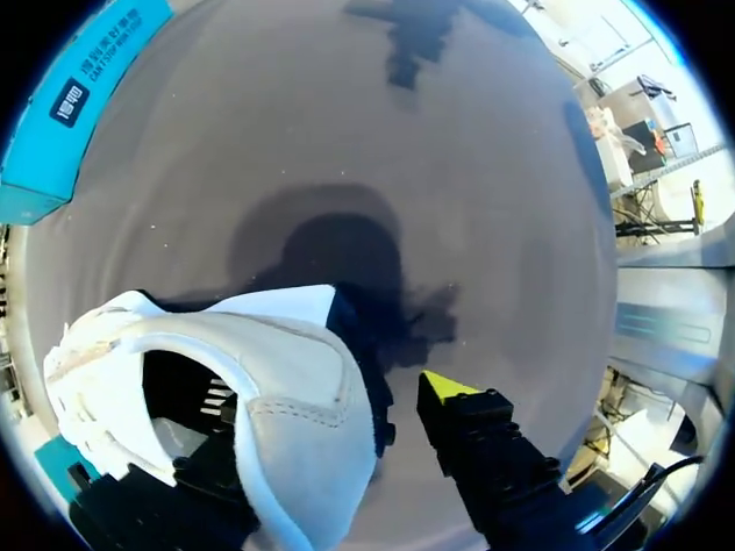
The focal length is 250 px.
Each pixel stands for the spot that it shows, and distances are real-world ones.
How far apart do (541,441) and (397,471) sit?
163mm

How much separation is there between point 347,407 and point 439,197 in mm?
134

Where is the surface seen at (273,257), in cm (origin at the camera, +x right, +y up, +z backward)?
(-5.5, 1.1, -13.9)

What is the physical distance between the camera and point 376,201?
14.5 cm

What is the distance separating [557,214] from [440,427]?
0.197 metres

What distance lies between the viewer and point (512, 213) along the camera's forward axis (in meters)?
0.156

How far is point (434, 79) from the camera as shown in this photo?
0.492 feet

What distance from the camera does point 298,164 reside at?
140 mm

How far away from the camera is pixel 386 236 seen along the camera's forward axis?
146 millimetres

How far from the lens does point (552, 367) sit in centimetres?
16.4

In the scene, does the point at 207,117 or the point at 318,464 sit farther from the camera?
the point at 207,117

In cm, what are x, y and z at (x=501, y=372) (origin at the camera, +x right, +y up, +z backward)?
(10.2, -7.3, -15.6)

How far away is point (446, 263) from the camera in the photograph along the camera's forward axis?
0.493 feet

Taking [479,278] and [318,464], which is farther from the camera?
[479,278]

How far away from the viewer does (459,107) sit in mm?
152

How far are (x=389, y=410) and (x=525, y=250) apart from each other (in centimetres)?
15.2

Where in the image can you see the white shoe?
(290, 402)

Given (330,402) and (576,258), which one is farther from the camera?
(576,258)
